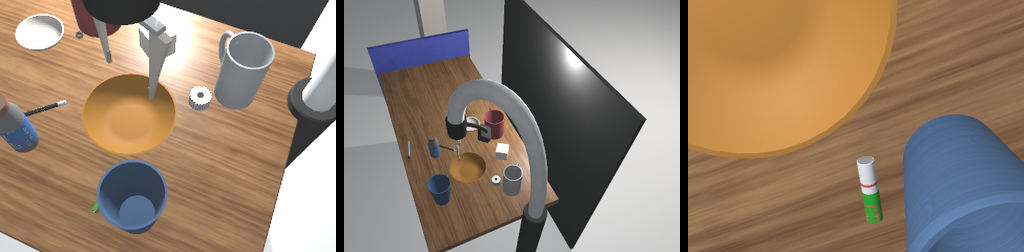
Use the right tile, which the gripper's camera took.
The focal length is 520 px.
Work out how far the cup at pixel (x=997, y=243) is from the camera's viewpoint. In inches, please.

11.1 inches

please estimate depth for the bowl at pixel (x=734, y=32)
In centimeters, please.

27.2 centimeters

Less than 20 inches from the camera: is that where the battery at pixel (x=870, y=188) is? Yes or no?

yes

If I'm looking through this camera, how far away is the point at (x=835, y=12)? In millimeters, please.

266 millimeters

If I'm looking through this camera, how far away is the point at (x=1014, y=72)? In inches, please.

11.6 inches

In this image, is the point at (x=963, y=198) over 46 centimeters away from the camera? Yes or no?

no

